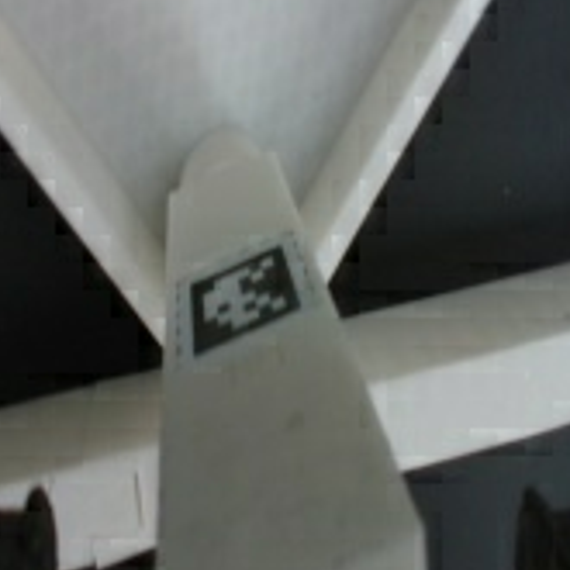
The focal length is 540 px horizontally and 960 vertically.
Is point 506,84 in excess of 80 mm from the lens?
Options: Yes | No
Yes
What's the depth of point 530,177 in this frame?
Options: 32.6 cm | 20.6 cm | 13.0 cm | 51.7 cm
20.6 cm
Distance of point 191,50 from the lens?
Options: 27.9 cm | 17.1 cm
17.1 cm
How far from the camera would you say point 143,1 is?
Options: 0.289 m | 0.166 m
0.166 m
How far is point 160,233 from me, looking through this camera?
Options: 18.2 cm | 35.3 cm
18.2 cm
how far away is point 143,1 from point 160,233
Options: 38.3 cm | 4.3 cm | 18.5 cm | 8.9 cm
4.3 cm
